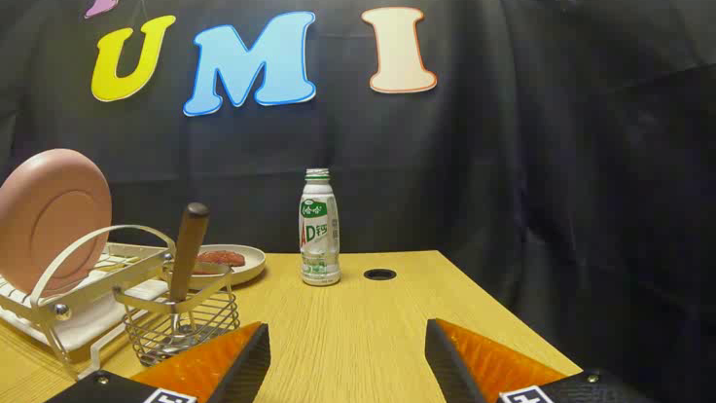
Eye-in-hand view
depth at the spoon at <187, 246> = 15.6 cm
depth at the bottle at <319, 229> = 45.8 cm
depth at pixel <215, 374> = 9.1 cm
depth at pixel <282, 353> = 25.3 cm
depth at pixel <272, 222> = 70.0 cm
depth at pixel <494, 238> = 73.4 cm
